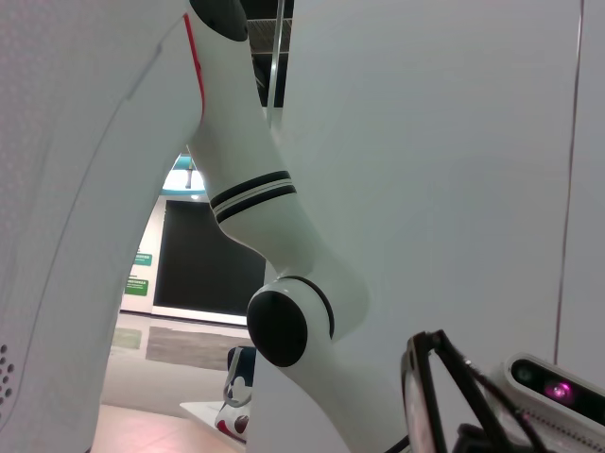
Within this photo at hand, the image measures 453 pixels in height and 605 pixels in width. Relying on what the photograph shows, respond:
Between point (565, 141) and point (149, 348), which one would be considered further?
point (149, 348)

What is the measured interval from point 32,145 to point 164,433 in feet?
8.06

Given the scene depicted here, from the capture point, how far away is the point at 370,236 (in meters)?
0.80

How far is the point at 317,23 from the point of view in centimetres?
86.8

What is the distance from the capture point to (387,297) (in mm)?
783

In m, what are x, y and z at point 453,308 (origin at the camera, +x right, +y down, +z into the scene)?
(0.191, 0.106, 0.763)

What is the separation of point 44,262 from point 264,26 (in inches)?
136.05

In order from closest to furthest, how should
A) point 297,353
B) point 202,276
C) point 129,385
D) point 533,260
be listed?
point 297,353 < point 533,260 < point 129,385 < point 202,276

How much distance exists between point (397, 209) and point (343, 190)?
8.1 cm

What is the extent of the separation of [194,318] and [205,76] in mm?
4062

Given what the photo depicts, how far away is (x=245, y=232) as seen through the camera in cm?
46.7

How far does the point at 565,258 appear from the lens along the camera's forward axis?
2.446 feet

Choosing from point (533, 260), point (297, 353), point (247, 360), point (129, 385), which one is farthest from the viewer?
point (129, 385)

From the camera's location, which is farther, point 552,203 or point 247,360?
point 247,360

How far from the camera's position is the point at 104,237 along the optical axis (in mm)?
298

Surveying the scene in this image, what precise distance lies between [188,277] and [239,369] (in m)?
3.39

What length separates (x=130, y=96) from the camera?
303mm

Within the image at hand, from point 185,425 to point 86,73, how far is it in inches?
100.03

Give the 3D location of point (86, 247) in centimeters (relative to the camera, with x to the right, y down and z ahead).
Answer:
(-11.0, 1.0, 28.6)

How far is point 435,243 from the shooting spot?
0.78 metres

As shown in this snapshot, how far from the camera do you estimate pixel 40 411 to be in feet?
0.89

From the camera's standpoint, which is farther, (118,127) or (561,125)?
(561,125)

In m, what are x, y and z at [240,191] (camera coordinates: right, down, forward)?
(-0.055, -0.030, 0.459)
